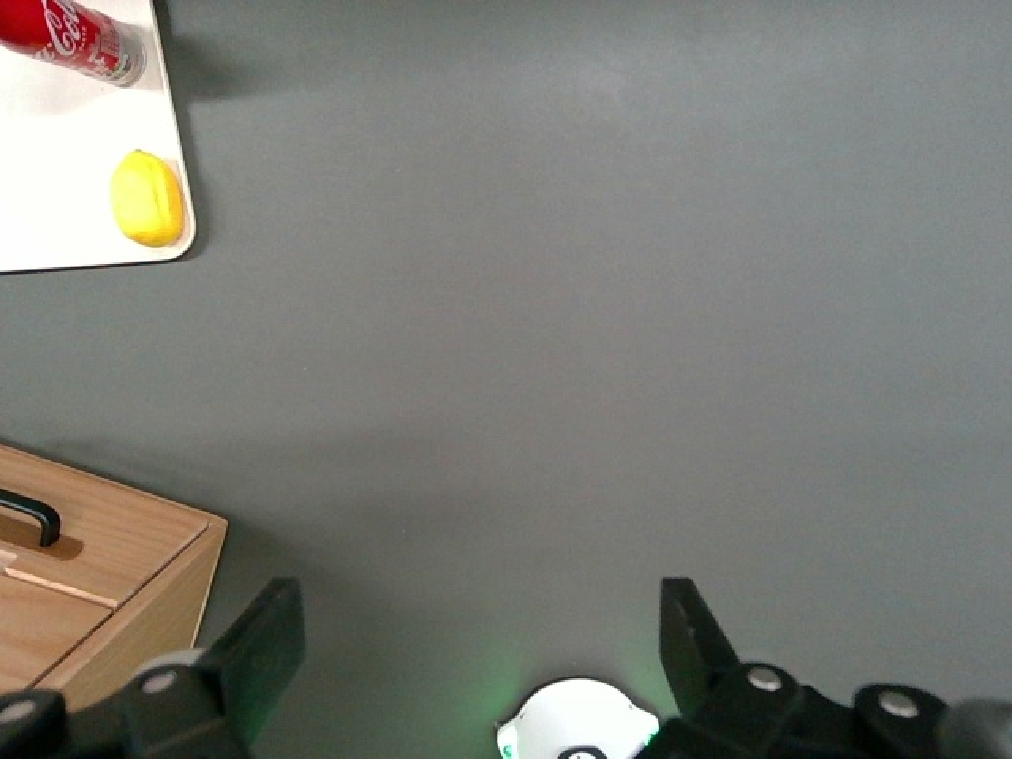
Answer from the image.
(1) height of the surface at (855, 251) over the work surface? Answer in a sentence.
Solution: It's 0.0 cm up.
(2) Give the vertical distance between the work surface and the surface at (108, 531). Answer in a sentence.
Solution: Its height is 7.8 cm.
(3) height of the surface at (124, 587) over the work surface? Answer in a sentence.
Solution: It's 13.6 cm up.
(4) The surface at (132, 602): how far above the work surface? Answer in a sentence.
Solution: Its height is 13.9 cm.
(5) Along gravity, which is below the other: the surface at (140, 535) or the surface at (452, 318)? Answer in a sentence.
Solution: The surface at (452, 318) is lower.
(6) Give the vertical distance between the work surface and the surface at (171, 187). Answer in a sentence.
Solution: It's 1.8 cm up.
